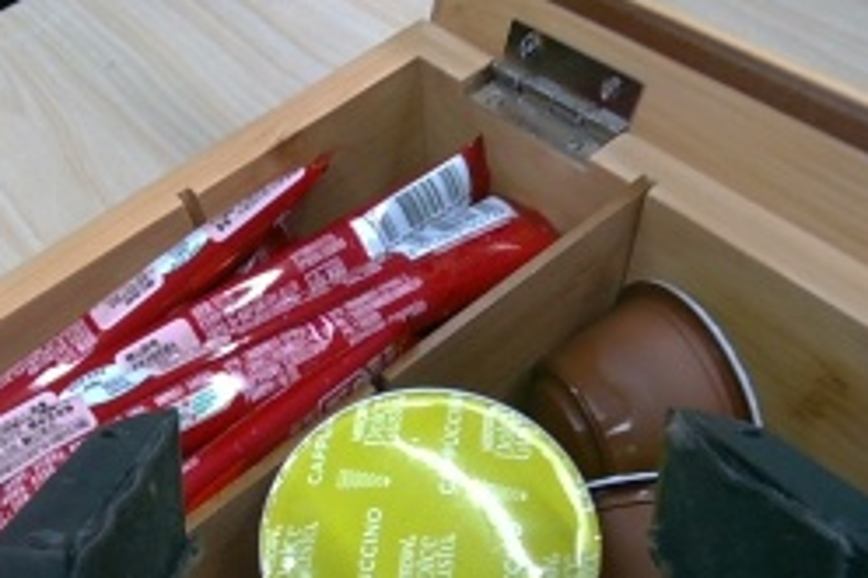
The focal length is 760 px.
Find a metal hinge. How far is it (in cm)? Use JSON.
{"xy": [551, 89], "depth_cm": 17.3}
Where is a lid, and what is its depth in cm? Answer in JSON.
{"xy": [428, 520], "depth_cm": 11.9}
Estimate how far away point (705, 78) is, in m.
0.149
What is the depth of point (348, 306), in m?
0.154
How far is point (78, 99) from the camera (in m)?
0.326
